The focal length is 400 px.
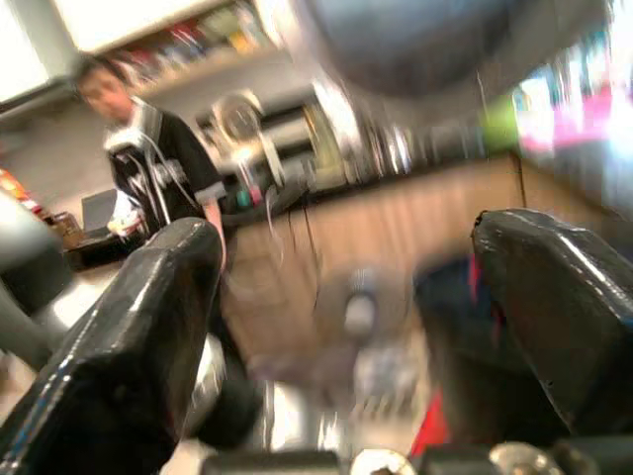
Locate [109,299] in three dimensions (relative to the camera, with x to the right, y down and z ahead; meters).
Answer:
(-0.034, 0.011, 0.065)

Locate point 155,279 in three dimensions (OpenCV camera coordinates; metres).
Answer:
(-0.027, 0.008, 0.067)

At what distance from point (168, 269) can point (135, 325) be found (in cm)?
1.2

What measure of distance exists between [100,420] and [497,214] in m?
0.088

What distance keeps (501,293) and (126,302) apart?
0.258 ft

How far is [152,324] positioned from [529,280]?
0.230ft

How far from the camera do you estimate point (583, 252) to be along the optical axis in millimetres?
68

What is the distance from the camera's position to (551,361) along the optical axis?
76 millimetres

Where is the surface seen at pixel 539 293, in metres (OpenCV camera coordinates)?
(0.042, 0.011, 0.077)

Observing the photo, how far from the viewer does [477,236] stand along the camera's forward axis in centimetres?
10.3

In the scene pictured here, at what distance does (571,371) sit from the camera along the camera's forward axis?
2.77 inches

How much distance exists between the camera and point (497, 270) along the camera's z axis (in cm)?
9.3

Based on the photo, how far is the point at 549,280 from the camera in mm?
73

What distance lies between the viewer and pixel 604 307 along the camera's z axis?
6.2 cm

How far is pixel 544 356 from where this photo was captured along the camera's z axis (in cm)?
7.8

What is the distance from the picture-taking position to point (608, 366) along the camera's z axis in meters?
0.063
